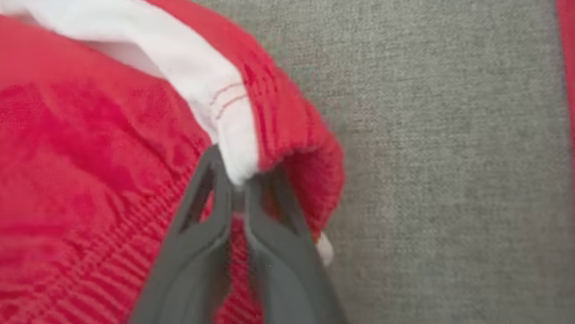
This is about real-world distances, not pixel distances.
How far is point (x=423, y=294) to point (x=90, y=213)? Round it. 0.08 metres
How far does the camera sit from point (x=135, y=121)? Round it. 0.13 metres
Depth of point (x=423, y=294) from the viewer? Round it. 0.10 metres
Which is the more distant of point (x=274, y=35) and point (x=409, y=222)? point (x=274, y=35)
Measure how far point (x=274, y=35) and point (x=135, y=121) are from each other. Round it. 0.05 metres
